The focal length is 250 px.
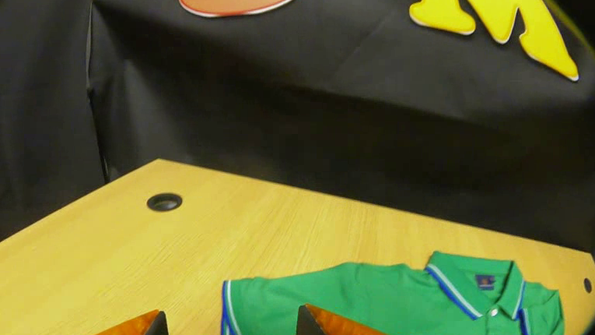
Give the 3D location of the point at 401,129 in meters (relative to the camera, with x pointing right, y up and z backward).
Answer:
(0.149, 0.060, -0.328)

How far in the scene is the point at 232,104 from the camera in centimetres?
37.6

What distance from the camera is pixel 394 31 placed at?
26.5 cm

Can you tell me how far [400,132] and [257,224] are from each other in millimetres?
241

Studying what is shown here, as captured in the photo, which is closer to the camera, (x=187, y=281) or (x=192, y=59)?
(x=187, y=281)

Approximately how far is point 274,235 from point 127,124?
421 mm

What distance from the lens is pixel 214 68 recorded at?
350 mm

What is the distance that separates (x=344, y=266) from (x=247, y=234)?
121 mm

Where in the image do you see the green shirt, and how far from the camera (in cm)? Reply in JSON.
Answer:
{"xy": [399, 302], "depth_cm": 19.0}

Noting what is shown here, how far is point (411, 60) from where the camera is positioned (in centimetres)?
27.7

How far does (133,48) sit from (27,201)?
0.52 metres

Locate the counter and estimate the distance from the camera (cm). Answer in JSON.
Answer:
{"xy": [88, 264], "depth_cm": 17.1}

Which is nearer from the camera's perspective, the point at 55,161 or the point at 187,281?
the point at 187,281

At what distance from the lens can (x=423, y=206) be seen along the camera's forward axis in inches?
14.49

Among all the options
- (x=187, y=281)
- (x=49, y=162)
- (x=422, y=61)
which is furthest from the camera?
(x=49, y=162)

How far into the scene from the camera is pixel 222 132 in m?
0.40

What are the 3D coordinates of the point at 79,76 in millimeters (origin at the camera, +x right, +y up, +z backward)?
(-490, 263, -384)

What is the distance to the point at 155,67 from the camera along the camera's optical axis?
371 millimetres

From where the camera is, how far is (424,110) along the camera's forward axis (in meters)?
0.30
